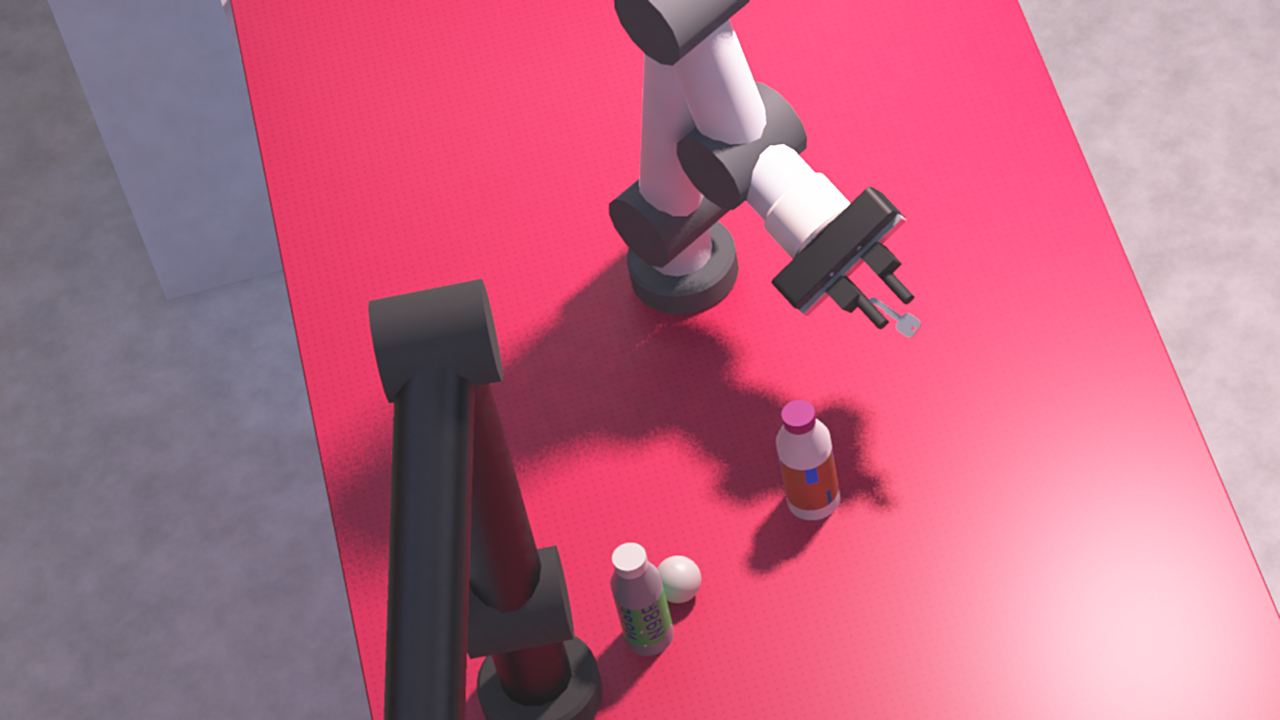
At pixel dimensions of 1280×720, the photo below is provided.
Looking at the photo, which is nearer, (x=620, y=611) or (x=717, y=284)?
(x=620, y=611)

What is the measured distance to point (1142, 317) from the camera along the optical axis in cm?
320.0

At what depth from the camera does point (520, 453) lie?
10.524 ft

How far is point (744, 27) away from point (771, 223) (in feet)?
1.750

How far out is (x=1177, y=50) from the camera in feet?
14.693

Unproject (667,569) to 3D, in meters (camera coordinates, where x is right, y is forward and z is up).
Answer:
(0.025, 3.043, -0.190)

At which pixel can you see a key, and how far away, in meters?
[902, 320], 3.025 meters

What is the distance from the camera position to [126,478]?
14.040 feet

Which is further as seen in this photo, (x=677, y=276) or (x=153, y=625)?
(x=153, y=625)

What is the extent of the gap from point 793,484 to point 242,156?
1.435 metres

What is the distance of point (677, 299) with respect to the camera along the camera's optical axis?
326.6 centimetres

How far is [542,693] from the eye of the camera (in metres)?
2.965

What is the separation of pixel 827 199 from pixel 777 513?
0.304 m

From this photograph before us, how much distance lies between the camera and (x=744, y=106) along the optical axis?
301.5cm

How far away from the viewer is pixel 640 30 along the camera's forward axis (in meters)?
2.942

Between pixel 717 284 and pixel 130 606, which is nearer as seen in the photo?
pixel 717 284

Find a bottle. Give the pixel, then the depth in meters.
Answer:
(640, 601), 2.972 meters

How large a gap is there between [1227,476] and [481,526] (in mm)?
1497

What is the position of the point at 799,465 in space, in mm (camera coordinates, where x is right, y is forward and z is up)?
(145, 3042, -96)
